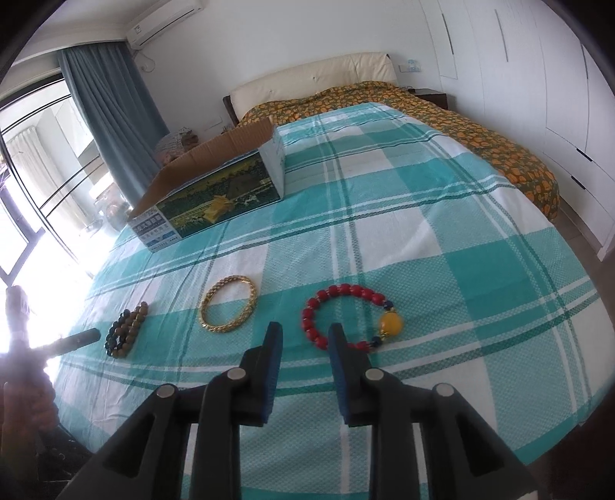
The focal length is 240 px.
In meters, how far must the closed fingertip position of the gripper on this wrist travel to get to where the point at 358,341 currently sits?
0.053

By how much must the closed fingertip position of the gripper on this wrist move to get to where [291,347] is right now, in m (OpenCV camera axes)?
(-0.010, 0.026, 0.046)

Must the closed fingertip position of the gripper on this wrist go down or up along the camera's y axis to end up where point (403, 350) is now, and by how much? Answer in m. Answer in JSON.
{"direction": "down", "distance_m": 0.022}

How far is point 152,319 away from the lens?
0.253m

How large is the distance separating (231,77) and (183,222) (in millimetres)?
2402

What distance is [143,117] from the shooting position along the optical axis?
1.715 meters

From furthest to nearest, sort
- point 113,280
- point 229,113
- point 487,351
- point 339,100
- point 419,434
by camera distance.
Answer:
1. point 229,113
2. point 339,100
3. point 113,280
4. point 487,351
5. point 419,434

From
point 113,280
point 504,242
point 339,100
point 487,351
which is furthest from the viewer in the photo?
point 339,100

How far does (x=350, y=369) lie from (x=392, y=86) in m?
2.484

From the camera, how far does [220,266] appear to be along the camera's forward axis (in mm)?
274

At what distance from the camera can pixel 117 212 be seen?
6.125 ft

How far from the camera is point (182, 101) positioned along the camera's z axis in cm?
187.8

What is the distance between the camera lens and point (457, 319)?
0.468 feet

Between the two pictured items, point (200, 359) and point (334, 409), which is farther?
point (200, 359)

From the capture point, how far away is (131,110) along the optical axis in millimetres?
1495

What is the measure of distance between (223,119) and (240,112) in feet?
0.899

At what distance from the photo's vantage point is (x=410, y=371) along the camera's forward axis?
0.133 metres

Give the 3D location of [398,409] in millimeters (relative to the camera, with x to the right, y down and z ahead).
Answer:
(26, 40, 53)

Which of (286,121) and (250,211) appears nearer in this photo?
(250,211)

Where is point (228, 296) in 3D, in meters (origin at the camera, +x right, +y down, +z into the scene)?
(-0.077, 0.032, 0.235)

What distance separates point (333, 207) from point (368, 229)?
0.063 m

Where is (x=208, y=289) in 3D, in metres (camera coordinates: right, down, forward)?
(-0.108, 0.026, 0.254)

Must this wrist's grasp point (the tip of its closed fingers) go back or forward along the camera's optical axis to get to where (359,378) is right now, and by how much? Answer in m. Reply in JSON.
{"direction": "back", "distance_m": 0.059}

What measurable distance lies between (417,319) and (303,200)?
21.6cm

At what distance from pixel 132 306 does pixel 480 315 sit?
1.391ft

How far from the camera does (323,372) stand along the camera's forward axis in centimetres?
15.4

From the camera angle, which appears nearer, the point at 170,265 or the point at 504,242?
the point at 504,242
